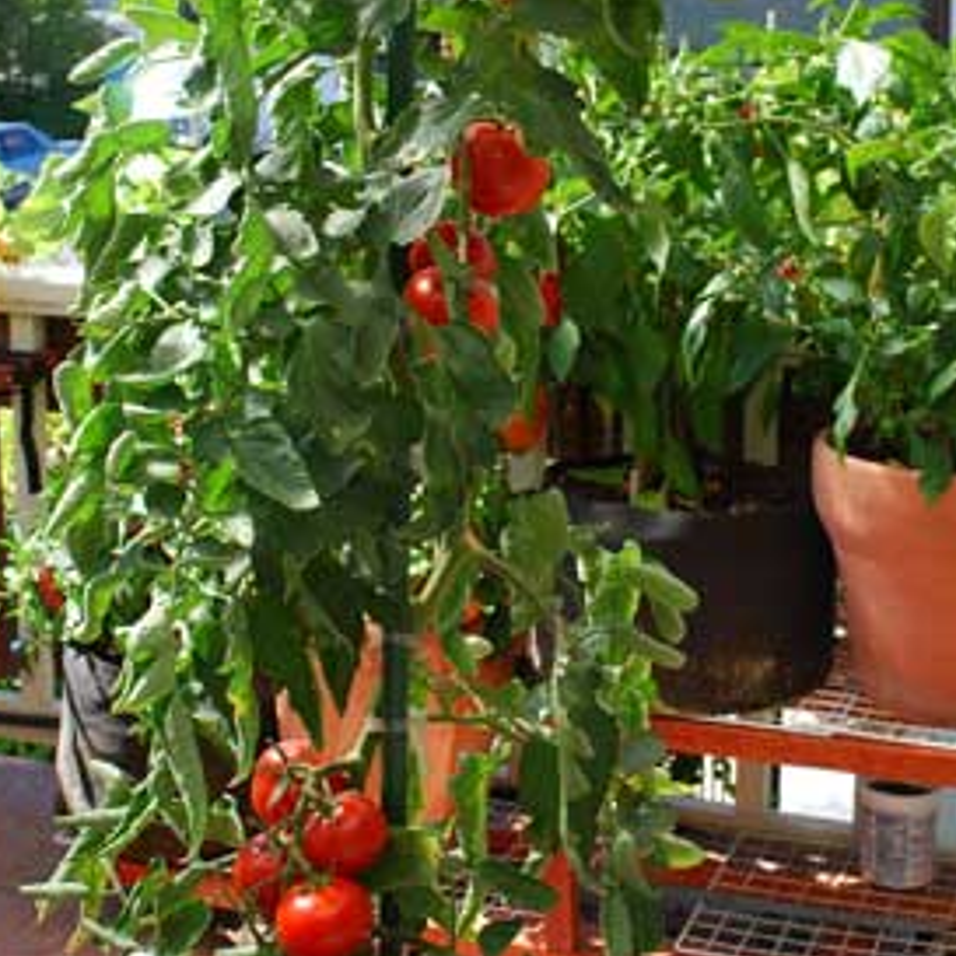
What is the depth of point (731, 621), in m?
2.35
